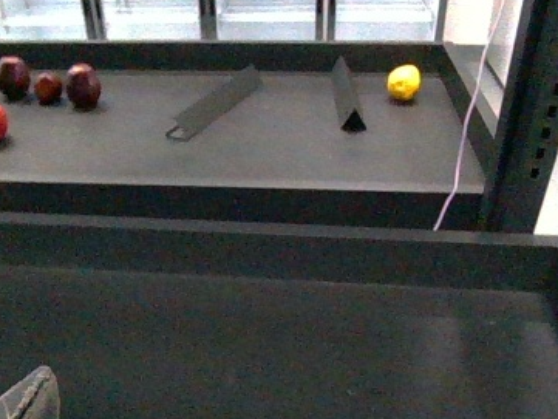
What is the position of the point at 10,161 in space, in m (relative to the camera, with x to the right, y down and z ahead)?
(-0.477, -0.085, 1.083)

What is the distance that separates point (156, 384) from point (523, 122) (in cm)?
49.8

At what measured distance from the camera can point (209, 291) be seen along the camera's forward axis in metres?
0.760

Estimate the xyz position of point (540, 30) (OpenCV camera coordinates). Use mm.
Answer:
(274, -187, 667)

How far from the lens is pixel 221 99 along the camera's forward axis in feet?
4.251

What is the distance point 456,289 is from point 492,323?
0.234 ft

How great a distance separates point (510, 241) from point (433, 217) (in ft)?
0.413

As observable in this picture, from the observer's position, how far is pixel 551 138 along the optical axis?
70.8cm

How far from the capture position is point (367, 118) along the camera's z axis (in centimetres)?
124.2

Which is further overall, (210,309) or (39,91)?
(39,91)

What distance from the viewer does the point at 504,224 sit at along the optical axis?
2.553 feet

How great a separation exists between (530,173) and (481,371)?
0.244m

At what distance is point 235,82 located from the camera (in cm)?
136.3

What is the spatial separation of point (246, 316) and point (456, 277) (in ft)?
0.872

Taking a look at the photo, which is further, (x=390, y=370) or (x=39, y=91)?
(x=39, y=91)

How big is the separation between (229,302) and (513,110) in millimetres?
399

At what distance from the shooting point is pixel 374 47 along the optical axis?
1.478 metres

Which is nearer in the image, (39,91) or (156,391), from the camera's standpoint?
(156,391)

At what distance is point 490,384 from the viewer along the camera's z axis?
63.0 cm

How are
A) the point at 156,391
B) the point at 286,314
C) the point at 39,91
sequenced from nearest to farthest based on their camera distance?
1. the point at 156,391
2. the point at 286,314
3. the point at 39,91

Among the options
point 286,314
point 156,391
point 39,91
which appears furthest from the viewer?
point 39,91

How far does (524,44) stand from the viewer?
0.679m

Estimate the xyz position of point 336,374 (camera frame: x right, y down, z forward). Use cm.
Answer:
(6.0, 17.4, 63.7)
